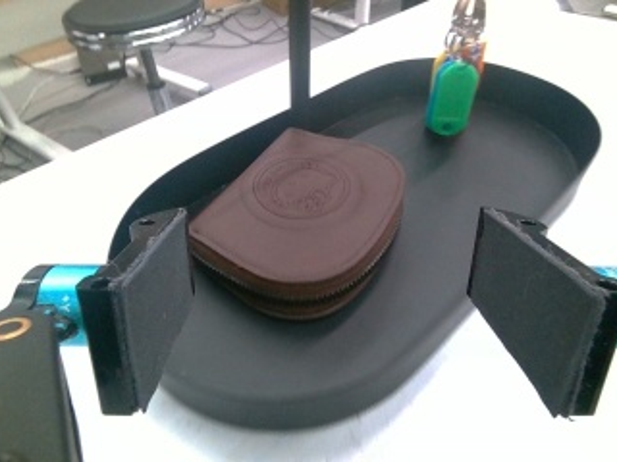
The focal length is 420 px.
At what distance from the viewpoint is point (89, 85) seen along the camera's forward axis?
1.759 meters

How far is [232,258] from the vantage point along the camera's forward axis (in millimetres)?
174

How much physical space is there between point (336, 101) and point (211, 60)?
171.7cm

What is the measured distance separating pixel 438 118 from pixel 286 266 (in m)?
0.161

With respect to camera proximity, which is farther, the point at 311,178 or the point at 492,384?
the point at 311,178

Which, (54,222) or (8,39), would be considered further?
(8,39)

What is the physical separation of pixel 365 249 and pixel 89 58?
206.8 centimetres

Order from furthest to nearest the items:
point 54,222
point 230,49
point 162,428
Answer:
point 230,49, point 54,222, point 162,428

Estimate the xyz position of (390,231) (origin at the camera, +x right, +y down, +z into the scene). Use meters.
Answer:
(0.037, 0.000, 0.193)

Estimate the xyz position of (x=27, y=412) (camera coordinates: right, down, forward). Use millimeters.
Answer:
(-32, 21, 47)

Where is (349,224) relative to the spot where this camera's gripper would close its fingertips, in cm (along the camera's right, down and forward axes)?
(1.2, -0.9, 7.4)

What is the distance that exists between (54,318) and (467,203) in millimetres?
214

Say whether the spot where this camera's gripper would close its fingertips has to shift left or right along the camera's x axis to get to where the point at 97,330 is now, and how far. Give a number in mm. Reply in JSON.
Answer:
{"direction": "left", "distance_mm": 43}

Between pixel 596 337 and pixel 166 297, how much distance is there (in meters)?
0.080

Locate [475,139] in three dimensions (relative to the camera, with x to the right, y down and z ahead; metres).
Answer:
(0.111, -0.061, 0.281)

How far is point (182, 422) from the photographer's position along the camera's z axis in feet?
0.509

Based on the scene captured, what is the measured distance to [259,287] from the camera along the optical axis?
0.564ft

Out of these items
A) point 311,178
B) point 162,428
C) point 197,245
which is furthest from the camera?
point 311,178

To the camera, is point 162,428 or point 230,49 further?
point 230,49

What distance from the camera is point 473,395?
6.35 inches

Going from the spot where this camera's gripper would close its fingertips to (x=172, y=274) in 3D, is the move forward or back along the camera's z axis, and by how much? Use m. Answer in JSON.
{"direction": "back", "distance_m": 0.020}

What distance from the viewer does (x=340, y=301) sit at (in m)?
0.185

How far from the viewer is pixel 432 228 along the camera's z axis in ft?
0.732

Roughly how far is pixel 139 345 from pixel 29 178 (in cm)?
26.6

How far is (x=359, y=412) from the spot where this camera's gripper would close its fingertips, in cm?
7.7

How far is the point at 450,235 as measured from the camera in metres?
0.219

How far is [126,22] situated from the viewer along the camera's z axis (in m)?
0.829
